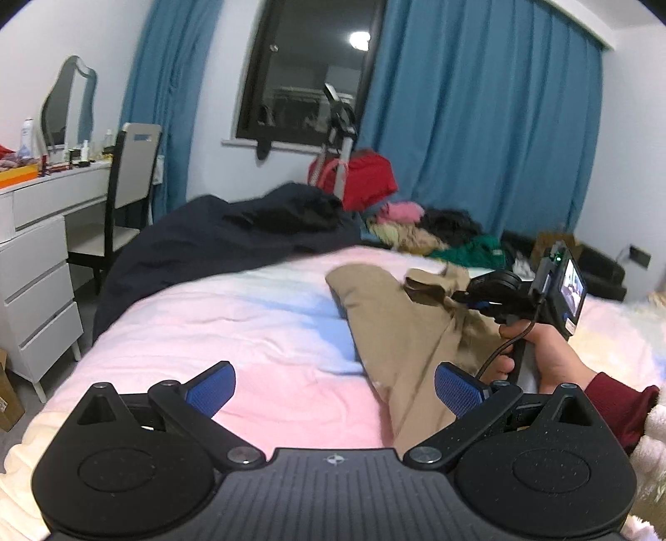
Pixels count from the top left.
Distance of the pink bedspread at (233, 325) from the lens? No need to be exact.
389 mm
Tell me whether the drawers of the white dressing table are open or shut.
The drawers are shut.
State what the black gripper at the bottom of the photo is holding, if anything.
The gripper isn't holding anything.
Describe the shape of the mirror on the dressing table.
Tall with a wavy, curved outline
